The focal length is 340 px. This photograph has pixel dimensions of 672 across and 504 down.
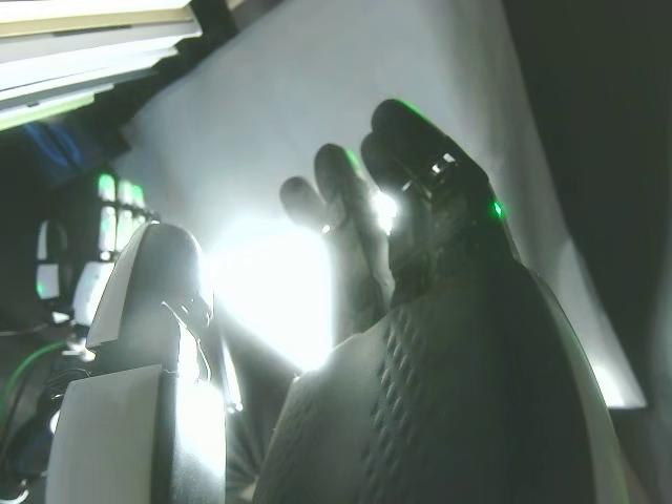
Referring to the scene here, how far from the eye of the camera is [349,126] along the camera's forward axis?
1.141 feet

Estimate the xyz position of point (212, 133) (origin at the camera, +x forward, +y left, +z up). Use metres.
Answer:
(0.415, 0.176, 0.161)

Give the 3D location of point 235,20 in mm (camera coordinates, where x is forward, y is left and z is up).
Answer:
(330, 119, 239)

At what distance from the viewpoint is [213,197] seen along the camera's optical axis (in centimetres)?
47.0

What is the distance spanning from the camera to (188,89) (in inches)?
15.53

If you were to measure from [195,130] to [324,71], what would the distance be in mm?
192

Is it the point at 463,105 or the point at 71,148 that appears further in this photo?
the point at 71,148

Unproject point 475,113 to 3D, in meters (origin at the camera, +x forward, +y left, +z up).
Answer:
(0.326, -0.109, 0.145)

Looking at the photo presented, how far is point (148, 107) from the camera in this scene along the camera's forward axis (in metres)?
0.431

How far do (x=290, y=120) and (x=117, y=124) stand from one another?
278 millimetres

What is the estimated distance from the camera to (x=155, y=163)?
1.570 feet

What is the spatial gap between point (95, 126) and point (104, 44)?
1.155 feet

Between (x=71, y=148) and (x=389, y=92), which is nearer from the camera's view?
(x=389, y=92)

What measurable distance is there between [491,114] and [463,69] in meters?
0.057

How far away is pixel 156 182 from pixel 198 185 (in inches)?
3.17

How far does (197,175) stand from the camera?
461 millimetres

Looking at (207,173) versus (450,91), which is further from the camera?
(207,173)

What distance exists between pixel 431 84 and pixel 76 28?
0.823 feet

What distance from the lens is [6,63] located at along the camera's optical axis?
5.85 inches

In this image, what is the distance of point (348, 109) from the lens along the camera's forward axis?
1.114 feet

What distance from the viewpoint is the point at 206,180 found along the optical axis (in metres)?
0.459
